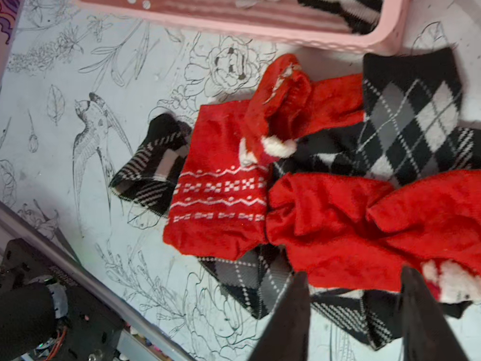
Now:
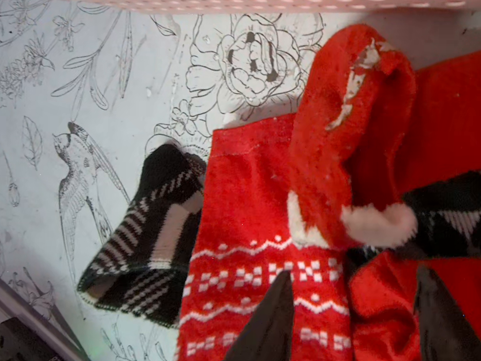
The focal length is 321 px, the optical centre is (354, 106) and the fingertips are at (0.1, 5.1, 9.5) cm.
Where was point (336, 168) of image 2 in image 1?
[262, 119]
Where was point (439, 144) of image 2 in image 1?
[314, 117]
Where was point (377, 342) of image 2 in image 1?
[277, 215]
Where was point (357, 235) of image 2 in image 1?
[269, 151]
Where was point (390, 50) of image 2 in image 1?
[298, 69]
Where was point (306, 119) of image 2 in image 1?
[255, 101]
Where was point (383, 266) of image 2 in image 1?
[286, 179]
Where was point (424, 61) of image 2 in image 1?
[319, 77]
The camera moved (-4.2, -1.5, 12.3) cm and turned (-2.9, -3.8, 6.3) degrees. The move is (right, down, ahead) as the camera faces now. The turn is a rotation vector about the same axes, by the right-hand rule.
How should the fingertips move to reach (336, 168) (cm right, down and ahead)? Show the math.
Match in image 1: (262, 119)
Lens distortion: small
Without the rotation = (262, 119) rotated by (2.9, 3.8, -6.3) degrees = (286, 111)
Parallax in y = 111 - 168 = -57 px
Pixels from centre = 111 - 106 = 5 px
Depth = (focal length * move down - pixels from centre * move ahead) / parallax = (321 * (-1.5) - 5 * 12.3) / (-57) = (-481.5 - 61.5) / (-57) = -543 / (-57) = 9.5 cm
Right of the camera = (x - centre x) * depth / focal length = (336 - 354) * 9.5 / 321 = -0.5 cm
Down from the camera = (y - centre y) * depth / focal length = (168 - 106) * 9.5 / 321 = 1.8 cm
Offset = (right, down, depth) - fingertips = (-0.5, 1.8, 9.5) - (0.1, 5.1, 9.5) = (-0.6, -3.3, 0.0) cm
Would the fingertips close on that exact spot? no
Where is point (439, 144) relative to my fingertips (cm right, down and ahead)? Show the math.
Match in image 1: (314, 117)
Lens distortion: small
Without the rotation = (314, 117) rotated by (2.9, 3.8, -6.3) degrees = (336, 104)
Parallax in x = 336 - 439 = -103 px
Pixels from centre = 336 - 354 = -18 px
Depth = (focal length * move right - pixels from centre * move ahead) / parallax = (321 * (-4.2) - (-18) * 12.3) / (-103) = (-1348.2 - (-221.4)) / (-103) = -1126.8 / (-103) = 10.9 cm
Right of the camera = (x - centre x) * depth / focal length = (439 - 354) * 10.9 / 321 = 2.9 cm
Down from the camera = (y - centre y) * depth / focal length = (144 - 106) * 10.9 / 321 = 1.3 cm
Offset = (right, down, depth) - fingertips = (2.9, 1.3, 10.9) - (0.1, 5.1, 9.5) = (2.8, -3.8, 1.4) cm
Would the fingertips close on that exact spot? no
